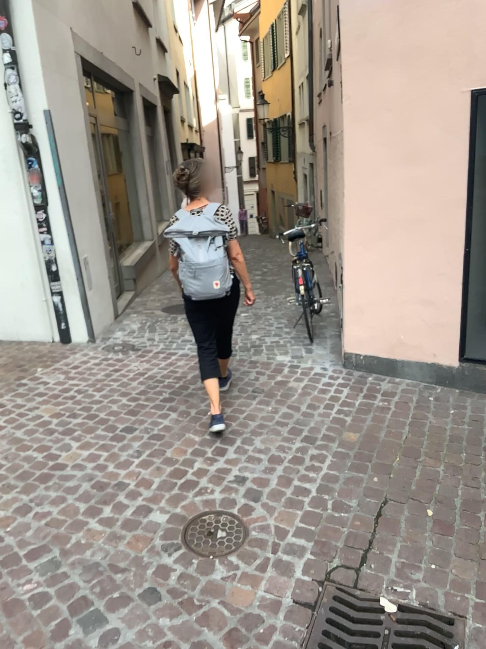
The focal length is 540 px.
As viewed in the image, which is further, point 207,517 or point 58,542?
point 207,517

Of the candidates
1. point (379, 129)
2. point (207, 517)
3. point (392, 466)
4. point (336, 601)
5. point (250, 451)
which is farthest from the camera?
point (379, 129)

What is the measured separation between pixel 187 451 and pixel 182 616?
1.11 meters

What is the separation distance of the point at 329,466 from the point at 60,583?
4.61ft

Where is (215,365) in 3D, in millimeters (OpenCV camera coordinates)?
(-160, 285, 3250)

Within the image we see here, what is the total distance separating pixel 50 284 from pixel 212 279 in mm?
2361

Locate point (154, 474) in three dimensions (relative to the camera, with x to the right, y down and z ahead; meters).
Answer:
(-0.46, 0.82, 2.84)

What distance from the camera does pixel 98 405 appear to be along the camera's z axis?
3.60m

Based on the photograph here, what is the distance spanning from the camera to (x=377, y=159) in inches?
139

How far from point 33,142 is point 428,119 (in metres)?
3.12

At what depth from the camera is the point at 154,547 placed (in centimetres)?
232

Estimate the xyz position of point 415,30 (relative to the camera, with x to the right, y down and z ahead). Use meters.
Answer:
(1.02, -1.69, 3.20)

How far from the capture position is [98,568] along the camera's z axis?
2207 mm

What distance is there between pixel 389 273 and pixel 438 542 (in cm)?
187

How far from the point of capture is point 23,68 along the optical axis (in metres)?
4.32

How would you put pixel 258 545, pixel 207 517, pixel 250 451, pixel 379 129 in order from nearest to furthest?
pixel 258 545 → pixel 207 517 → pixel 250 451 → pixel 379 129

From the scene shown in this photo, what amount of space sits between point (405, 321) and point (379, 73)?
1610 mm

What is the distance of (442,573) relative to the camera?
2176 mm

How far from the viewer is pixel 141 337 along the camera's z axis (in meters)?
4.89

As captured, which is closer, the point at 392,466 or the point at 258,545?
the point at 258,545

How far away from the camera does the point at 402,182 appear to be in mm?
3482

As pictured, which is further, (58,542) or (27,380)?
(27,380)

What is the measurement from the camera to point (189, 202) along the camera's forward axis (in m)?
3.12
